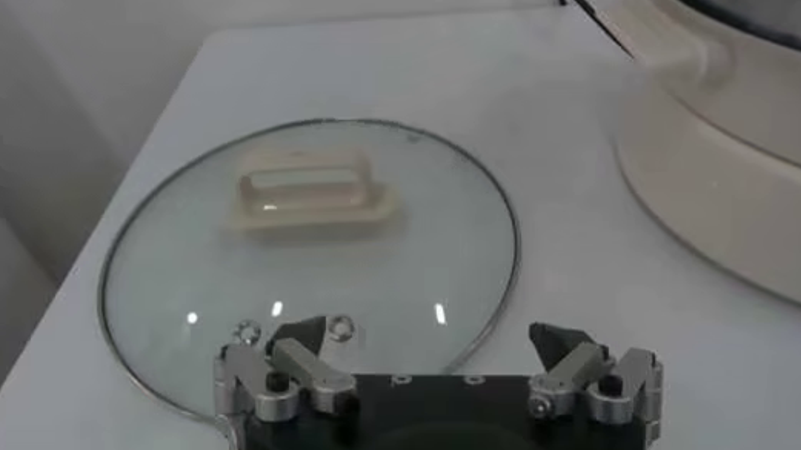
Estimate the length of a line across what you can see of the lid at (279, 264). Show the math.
Physical size ≈ 26.8 cm
Endpoints: (100, 299), (513, 219)
Size in pixels = sqrt((513 - 100)^2 + (299 - 219)^2) = 421 px
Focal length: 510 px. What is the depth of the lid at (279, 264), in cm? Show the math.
Depth = focal length * physical size / size in pixels = 510 * 26.8 / 421 = 32.5 cm
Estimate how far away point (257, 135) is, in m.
0.43
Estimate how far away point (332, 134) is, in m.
0.42
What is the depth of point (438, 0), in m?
0.61
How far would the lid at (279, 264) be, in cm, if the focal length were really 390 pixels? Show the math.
Depth = focal length * physical size / size in pixels = 390 * 26.8 / 421 = 24.8 cm
